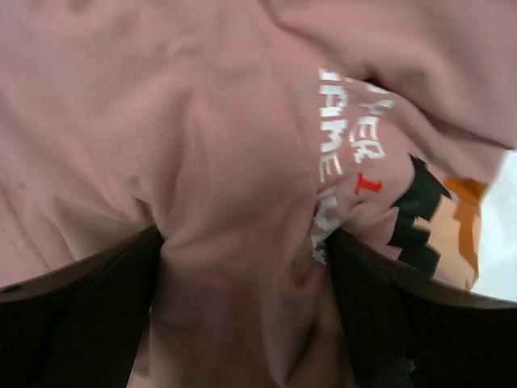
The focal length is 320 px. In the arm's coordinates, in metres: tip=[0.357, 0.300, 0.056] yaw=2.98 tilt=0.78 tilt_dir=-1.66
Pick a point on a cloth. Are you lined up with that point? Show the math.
Cloth: at (252, 127)
Spot straight below the gripper: (245, 234)
Error right in the image ≈ 0.007 m
Error up in the image ≈ 0.046 m
Image right, in the arm's axes = (cos(yaw), sin(yaw)) = (cos(2.98), sin(2.98)) = (-0.987, 0.161)
Image up, in the arm's axes = (-sin(yaw), cos(yaw)) = (-0.161, -0.987)
Move = error right * image right + error up * image up = 0.007 * (-0.987, 0.161) + 0.046 * (-0.161, -0.987) = (-0.014, -0.044) m
Goal = tip + move = (0.357, 0.300) + (-0.014, -0.044) = (0.343, 0.256) m
Length of the move = sqrt((-0.014)^2 + (-0.044)^2) = 0.046 m
Lined up (within 0.02 m)? 0.046 >= 0.02, so no
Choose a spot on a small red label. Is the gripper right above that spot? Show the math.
Small red label: at (363, 183)
Spot straight below the gripper: (245, 234)
Error right in the image ≈ 0.048 m
Error up in the image ≈ 0.025 m
Image right, in the arm's axes = (cos(yaw), sin(yaw)) = (cos(2.98), sin(2.98)) = (-0.987, 0.161)
Image up, in the arm's axes = (-sin(yaw), cos(yaw)) = (-0.161, -0.987)
Move = error right * image right + error up * image up = 0.048 * (-0.987, 0.161) + 0.025 * (-0.161, -0.987) = (-0.051, -0.017) m
Goal = tip + move = (0.357, 0.300) + (-0.051, -0.017) = (0.306, 0.283) m
Length of the move = sqrt((-0.051)^2 + (-0.017)^2) = 0.054 m
Lined up (within 0.02 m)? 0.054 >= 0.02, so no
